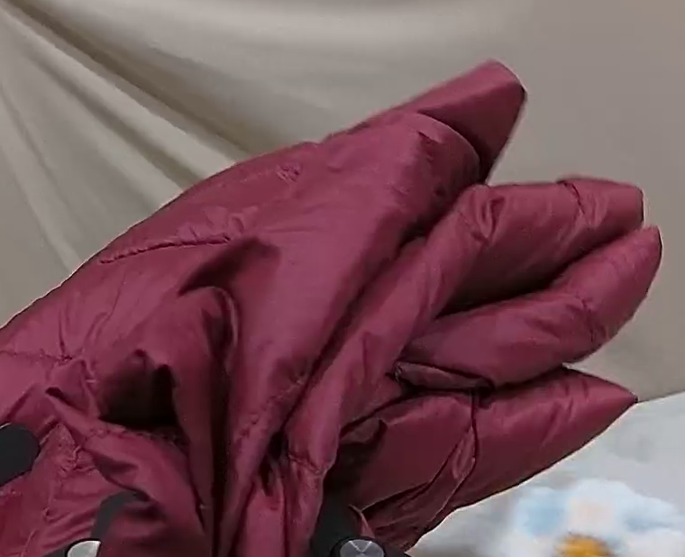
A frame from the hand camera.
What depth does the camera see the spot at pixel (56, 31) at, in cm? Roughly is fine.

Roughly 65 cm

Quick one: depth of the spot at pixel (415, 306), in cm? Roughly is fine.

Roughly 11 cm

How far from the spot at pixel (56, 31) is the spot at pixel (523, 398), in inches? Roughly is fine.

Roughly 30 in

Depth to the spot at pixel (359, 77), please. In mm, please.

Roughly 543 mm

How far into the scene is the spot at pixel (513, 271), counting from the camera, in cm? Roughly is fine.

Roughly 13 cm

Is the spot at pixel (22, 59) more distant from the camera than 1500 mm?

No

